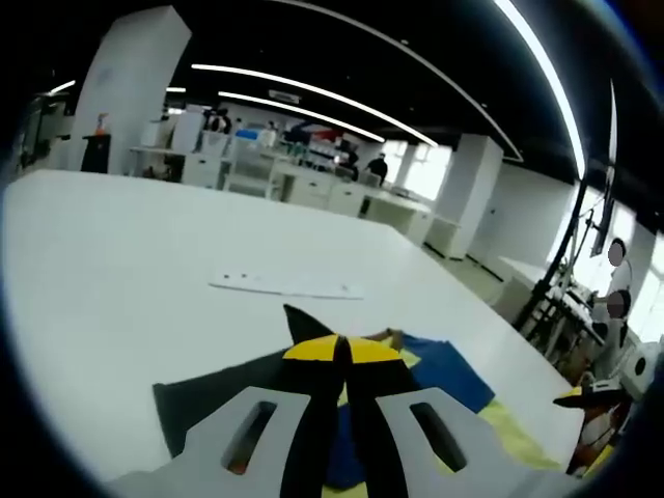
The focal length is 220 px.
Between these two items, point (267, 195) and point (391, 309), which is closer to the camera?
point (391, 309)

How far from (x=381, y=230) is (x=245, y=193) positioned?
5.578ft

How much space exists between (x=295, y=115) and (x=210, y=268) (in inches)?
260.42

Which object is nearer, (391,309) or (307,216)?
(391,309)

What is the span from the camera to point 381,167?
4.521m

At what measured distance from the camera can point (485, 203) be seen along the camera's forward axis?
4.020 metres

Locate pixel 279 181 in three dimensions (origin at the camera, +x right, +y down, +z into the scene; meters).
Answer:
(-0.671, -0.682, 2.257)

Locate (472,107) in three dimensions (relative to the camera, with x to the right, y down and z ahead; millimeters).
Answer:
(2445, -2549, 2975)

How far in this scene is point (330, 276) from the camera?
1.552 feet

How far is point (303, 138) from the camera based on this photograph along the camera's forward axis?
228.13 inches

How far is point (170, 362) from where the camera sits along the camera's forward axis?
6.33 inches

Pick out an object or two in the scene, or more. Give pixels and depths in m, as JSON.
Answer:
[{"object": "strip", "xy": [285, 285], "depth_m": 0.385}]

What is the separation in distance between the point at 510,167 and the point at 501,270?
2440 mm

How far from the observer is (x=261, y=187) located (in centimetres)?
212.1

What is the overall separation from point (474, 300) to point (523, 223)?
4651 millimetres

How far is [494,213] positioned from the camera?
420.7 centimetres

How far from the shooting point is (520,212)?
3.635 m

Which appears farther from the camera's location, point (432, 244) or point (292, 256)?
point (432, 244)
